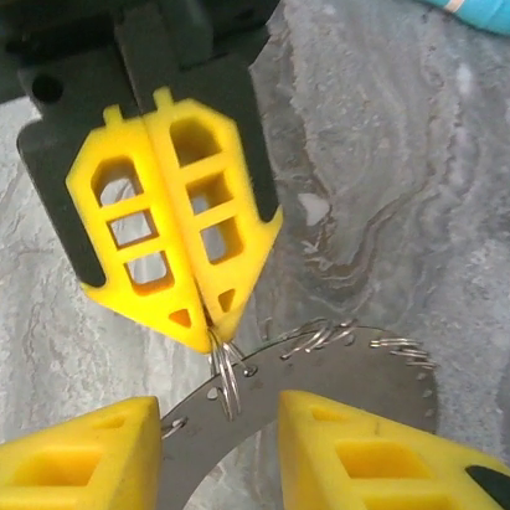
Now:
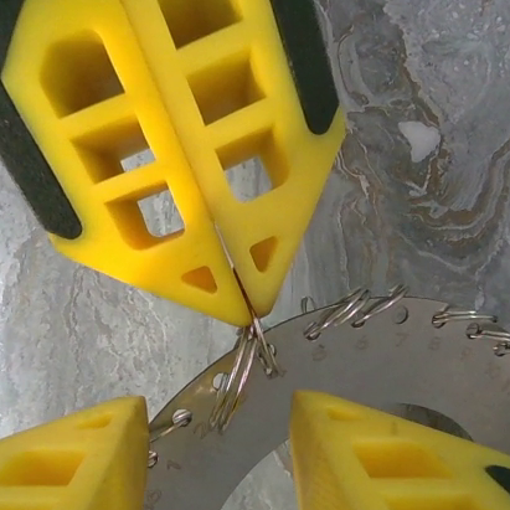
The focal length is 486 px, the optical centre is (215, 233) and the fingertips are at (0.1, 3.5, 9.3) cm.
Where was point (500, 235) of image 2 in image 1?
[370, 284]
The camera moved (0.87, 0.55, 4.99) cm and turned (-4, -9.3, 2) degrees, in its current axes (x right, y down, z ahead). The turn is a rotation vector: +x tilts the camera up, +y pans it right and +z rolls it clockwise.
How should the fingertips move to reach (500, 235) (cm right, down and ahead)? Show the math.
Same point in image 1: (370, 284)
Lens distortion: small, but the shift is too small to rely on once the turn is undone
Depth ≈ 20.4 cm
Right of the camera = (x − centre x) × depth ÷ focal length = (500 − 215) × 20.4 ÷ 486 = 12.0 cm
Down from the camera = (y − centre y) × depth ÷ focal length = (235 − 233) × 20.4 ÷ 486 = 0.1 cm
From the fingertips = (right, down, depth) − fingertips = (12.0, 0.1, 20.4) − (0.1, 3.5, 9.3) = (11.9, -3.4, 11.1) cm
Would closing now pinch that exact spot? no
